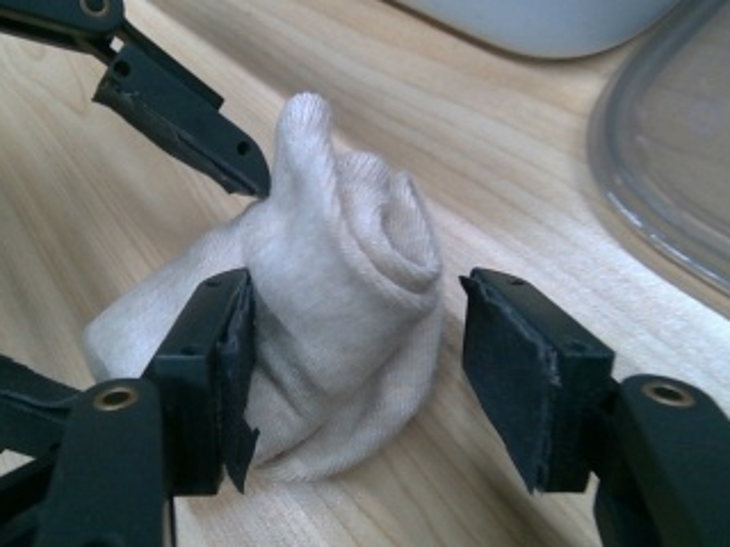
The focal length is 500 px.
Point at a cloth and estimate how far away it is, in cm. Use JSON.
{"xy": [331, 242], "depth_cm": 7.4}
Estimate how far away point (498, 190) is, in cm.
12.4
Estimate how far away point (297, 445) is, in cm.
9.3
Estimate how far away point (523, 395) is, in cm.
7.1
